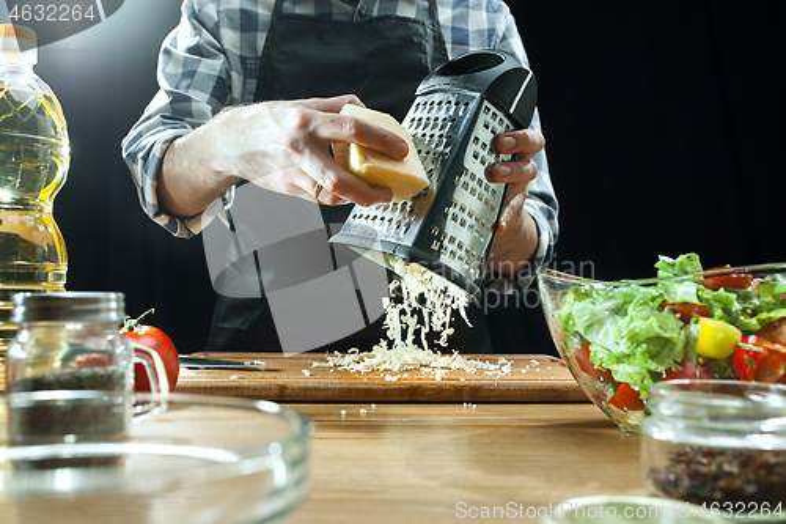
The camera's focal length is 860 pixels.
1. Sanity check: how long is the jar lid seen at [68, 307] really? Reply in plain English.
Best guess, 67 mm.
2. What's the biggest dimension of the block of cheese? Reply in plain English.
About 99 mm, I think.
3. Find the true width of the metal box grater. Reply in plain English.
114 mm, roughly.
